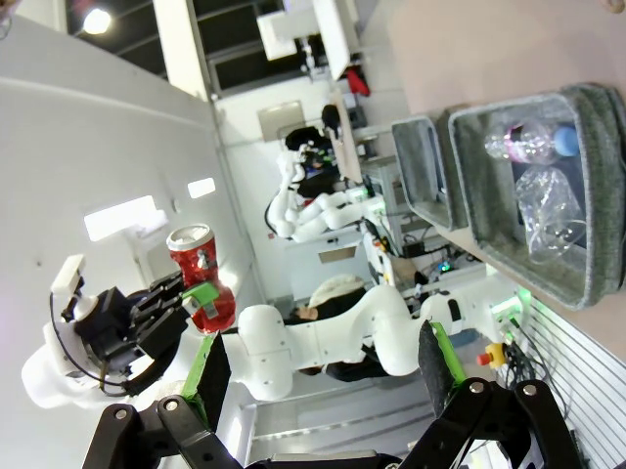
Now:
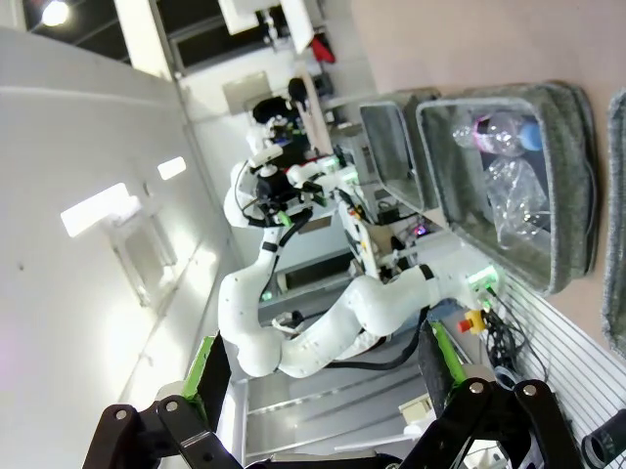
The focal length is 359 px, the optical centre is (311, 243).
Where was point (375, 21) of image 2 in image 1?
[410, 40]
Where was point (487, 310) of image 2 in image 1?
[509, 342]
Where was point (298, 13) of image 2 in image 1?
[336, 38]
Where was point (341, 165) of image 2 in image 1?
[369, 195]
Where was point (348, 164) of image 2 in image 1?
[376, 194]
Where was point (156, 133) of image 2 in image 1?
[188, 151]
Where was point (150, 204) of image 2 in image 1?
[176, 220]
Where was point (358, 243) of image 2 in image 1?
[381, 275]
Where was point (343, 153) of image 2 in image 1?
[372, 184]
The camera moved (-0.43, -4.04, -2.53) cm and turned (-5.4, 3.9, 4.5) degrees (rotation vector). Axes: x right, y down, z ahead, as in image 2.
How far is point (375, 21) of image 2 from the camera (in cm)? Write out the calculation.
Match in image 1: (410, 40)
Lens distortion: too large to triangulate
Depth ~ 71.5 cm
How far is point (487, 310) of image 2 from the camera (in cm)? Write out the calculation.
Match in image 1: (509, 342)
Lens distortion: too large to triangulate
Depth ~ 88.3 cm
